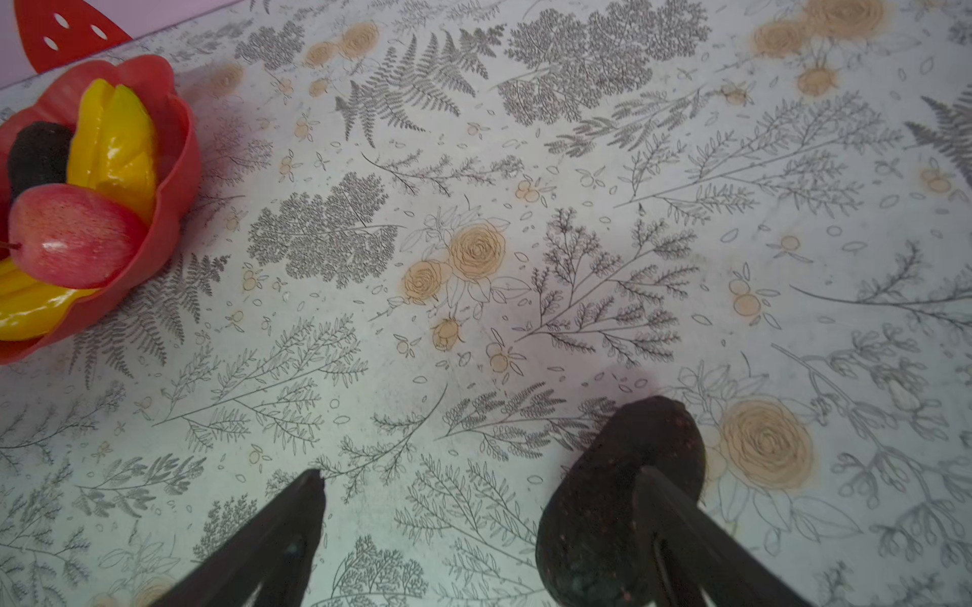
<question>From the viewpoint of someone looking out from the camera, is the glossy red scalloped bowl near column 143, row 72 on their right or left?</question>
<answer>left</answer>
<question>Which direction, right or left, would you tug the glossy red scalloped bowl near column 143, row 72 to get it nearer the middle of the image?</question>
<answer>right</answer>
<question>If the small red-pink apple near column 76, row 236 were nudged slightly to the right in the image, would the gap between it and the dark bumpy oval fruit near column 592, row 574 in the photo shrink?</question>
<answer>yes</answer>
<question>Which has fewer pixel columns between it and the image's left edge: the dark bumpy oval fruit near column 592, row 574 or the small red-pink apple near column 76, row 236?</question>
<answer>the small red-pink apple</answer>
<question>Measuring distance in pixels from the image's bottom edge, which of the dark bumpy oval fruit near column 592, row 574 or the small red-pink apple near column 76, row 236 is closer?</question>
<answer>the dark bumpy oval fruit</answer>
